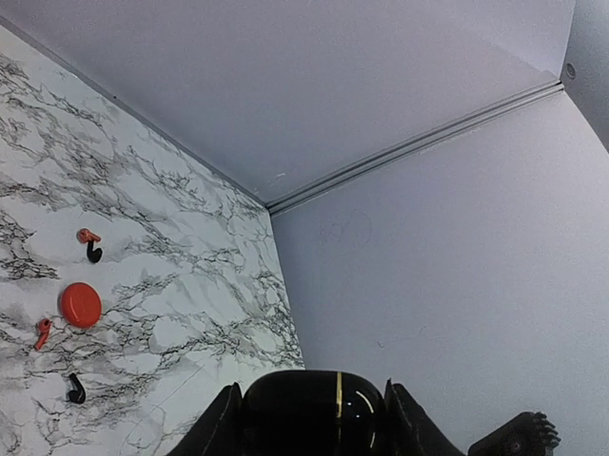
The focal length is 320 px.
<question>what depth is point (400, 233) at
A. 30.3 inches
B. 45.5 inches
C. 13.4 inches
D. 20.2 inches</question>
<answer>A. 30.3 inches</answer>
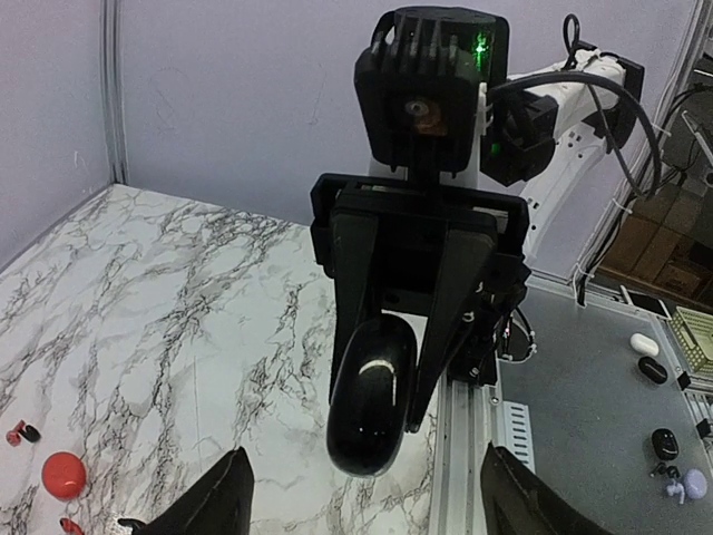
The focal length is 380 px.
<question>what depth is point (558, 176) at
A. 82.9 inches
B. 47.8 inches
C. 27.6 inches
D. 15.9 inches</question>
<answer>D. 15.9 inches</answer>
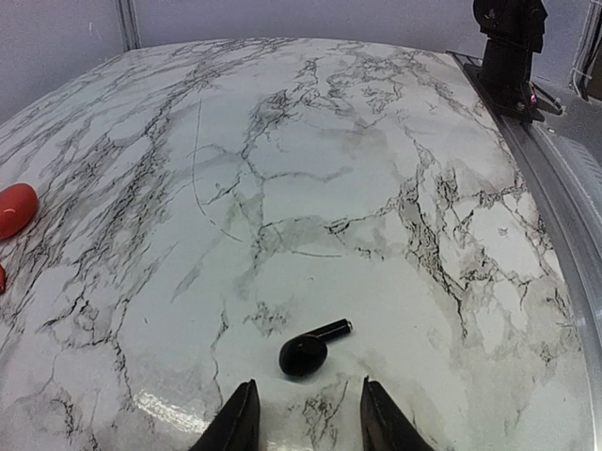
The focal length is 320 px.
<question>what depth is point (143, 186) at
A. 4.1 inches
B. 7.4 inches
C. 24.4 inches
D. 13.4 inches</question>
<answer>B. 7.4 inches</answer>
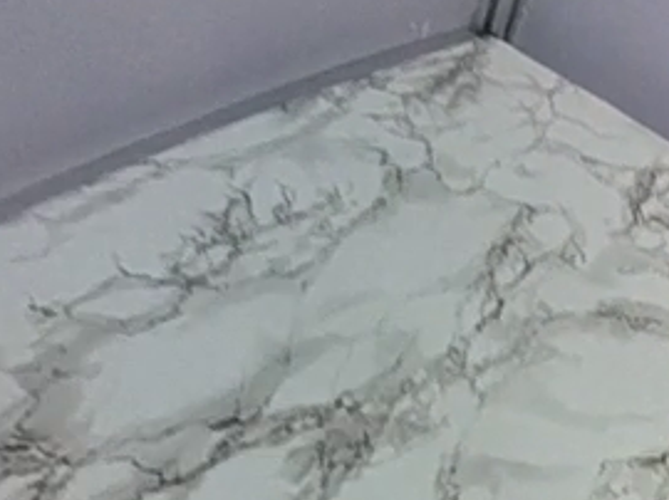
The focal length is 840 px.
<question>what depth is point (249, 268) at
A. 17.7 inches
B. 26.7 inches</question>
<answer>A. 17.7 inches</answer>
